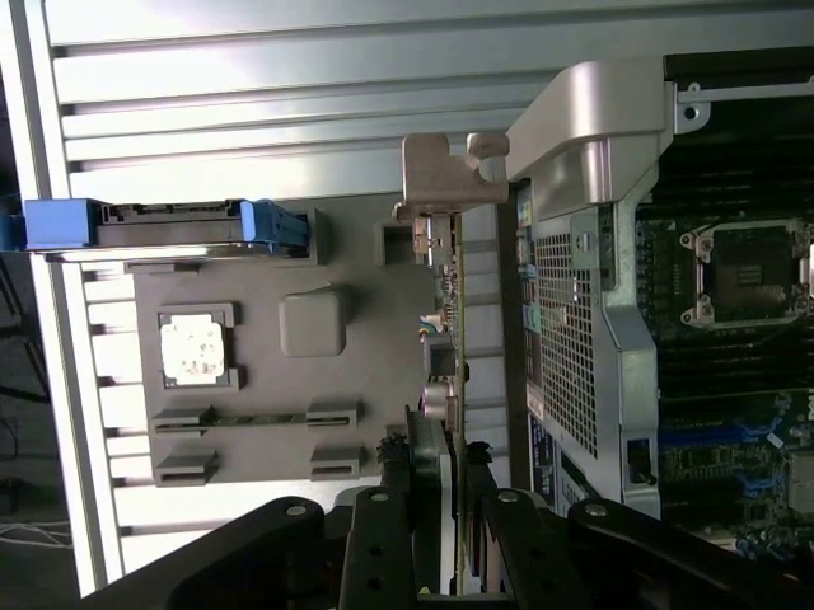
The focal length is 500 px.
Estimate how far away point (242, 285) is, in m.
0.367
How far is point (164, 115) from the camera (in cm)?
36.0
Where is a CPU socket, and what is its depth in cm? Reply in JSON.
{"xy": [751, 263], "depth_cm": 35.6}
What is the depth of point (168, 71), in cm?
35.7
